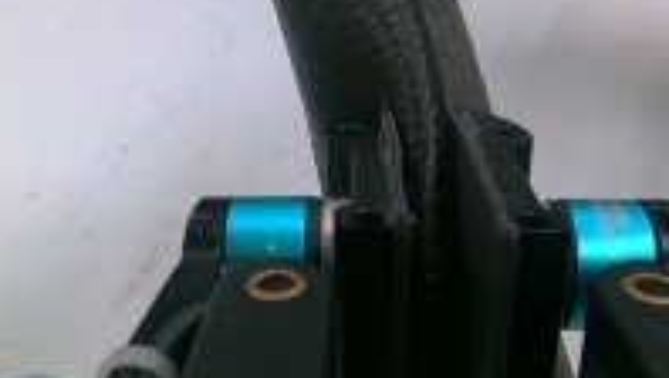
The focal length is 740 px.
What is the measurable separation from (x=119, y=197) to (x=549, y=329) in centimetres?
24.4

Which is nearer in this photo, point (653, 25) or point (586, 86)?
point (586, 86)

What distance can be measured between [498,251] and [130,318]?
20.1 cm

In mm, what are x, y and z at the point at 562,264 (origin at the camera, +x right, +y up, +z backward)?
(26, -8, -82)

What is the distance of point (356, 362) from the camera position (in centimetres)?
8.7

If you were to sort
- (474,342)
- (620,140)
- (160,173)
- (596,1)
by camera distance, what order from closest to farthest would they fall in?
(474,342)
(160,173)
(620,140)
(596,1)

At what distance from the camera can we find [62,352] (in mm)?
248

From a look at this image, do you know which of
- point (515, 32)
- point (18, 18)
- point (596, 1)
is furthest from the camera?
point (596, 1)

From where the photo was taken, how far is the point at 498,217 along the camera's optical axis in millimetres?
86

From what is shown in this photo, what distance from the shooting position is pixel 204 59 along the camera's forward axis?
0.37 m

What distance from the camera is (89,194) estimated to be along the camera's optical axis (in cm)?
30.0

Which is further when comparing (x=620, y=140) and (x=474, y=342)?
(x=620, y=140)

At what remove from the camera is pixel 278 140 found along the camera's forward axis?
0.33 metres

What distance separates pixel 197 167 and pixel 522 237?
0.25m

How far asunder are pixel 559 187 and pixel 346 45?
22.4 centimetres

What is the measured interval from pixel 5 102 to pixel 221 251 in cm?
28.5

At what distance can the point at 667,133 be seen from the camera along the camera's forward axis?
1.197 ft

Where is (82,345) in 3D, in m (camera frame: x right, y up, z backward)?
(-0.084, -0.053, -0.251)

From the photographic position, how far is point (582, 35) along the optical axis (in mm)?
424

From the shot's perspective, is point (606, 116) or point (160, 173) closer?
point (160, 173)

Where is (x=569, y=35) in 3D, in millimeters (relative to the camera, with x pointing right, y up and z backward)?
(138, 90, -423)

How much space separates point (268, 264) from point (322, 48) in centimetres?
6.6

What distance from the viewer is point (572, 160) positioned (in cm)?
34.3
